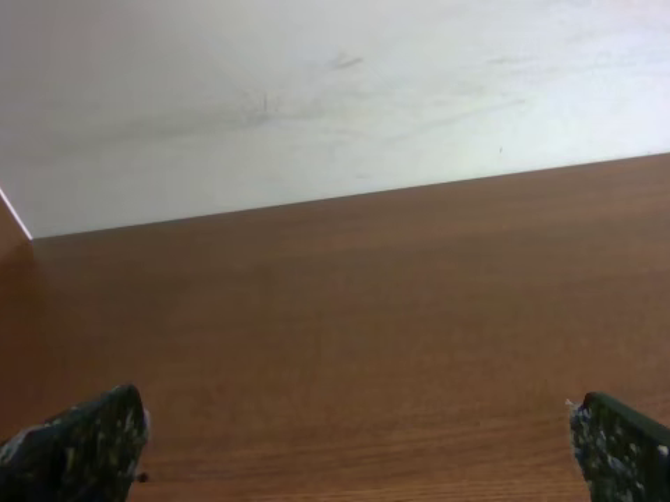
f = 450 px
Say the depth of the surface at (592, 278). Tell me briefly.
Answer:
Around 14.8 inches.
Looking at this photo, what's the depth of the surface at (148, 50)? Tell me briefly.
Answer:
22.2 inches.
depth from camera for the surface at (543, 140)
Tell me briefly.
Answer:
22.4 inches or so.
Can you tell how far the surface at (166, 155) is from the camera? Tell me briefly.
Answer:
Somewhere near 24.8 inches.
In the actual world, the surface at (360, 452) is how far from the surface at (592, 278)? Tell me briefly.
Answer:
9.8 inches or so.
